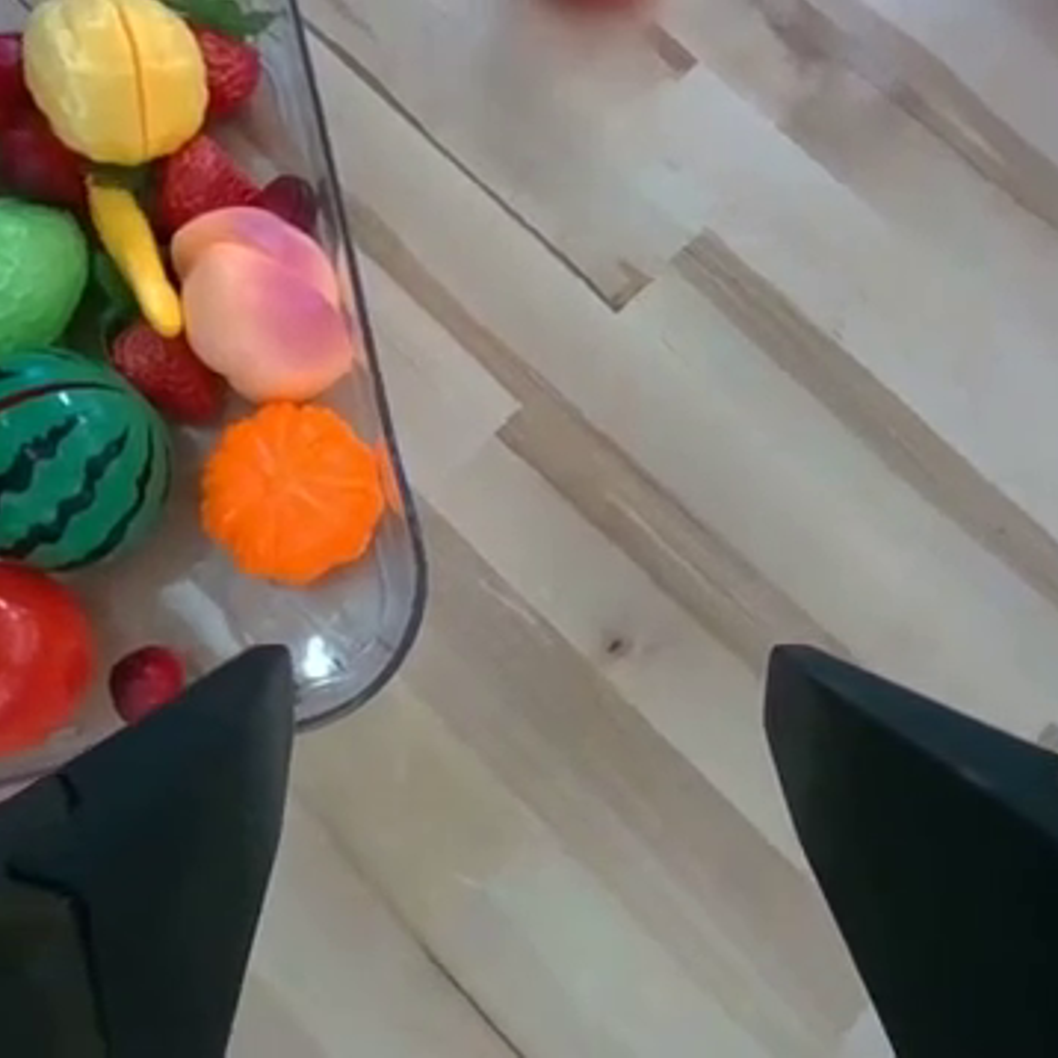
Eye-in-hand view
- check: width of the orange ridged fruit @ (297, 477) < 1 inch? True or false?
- False.
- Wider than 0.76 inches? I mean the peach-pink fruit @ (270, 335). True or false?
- True.
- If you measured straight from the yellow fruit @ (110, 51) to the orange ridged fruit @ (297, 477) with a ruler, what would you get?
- ~4.9 inches.
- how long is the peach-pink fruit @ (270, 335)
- ~2.0 inches.
